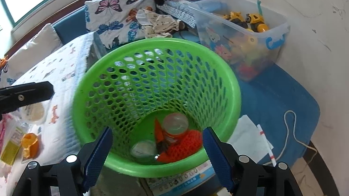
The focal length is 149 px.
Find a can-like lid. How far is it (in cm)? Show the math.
Location: (175, 123)
Edge pixels: (162, 127), (188, 120)
Size in pixels = sqrt((188 - 162)**2 + (127 - 120)**2) = 27 px
Physical size ~ 5.9 cm
Distance from the camera = focal length * physical size / size in pixels = 149 * 5.9 / 27 = 32.6 cm
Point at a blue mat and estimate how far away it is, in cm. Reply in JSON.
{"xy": [276, 98], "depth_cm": 44.7}
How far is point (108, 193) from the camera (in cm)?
15.1
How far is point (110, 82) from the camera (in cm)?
30.7
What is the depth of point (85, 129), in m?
0.192
